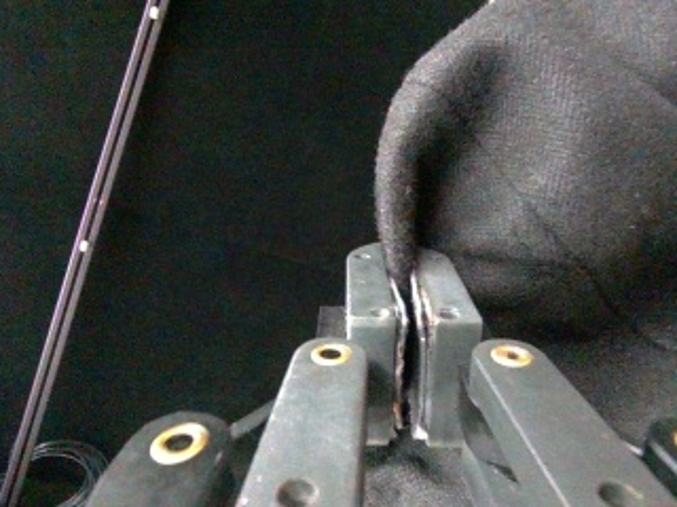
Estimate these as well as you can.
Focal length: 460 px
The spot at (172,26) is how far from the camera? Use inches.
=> ~40.2 inches
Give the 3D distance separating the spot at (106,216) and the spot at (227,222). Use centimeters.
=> ~27.8 centimeters
